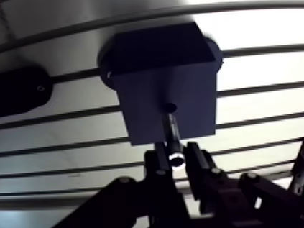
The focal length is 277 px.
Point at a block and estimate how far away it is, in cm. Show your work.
Position in the image: (165, 74)
Edge pixels: (114, 90), (216, 76)
Apparent span = √((216 - 114)² + (90 - 76)²) = 103 px
Actual span ≈ 7.5 cm
Distance from the camera = focal length × actual span / apparent span = 277 × 7.5 / 103 = 20.2 cm
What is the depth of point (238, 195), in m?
0.107
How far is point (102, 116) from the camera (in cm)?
31.0
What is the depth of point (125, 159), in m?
0.363
